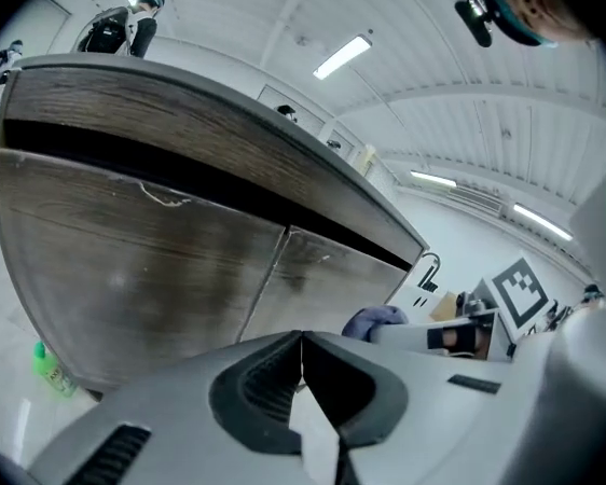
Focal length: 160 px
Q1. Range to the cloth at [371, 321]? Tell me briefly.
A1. It's 0.165 m away.

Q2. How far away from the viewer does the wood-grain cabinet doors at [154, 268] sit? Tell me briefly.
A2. Looks like 0.131 m.

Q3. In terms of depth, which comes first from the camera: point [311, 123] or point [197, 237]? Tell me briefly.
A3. Point [197, 237] is nearer.

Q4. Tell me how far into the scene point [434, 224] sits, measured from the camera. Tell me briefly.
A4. That's 3.608 m.

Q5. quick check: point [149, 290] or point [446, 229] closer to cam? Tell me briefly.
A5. That would be point [149, 290].

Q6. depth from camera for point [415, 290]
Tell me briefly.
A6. 1.015 m.

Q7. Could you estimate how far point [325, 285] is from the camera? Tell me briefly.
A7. I'd say 0.257 m.

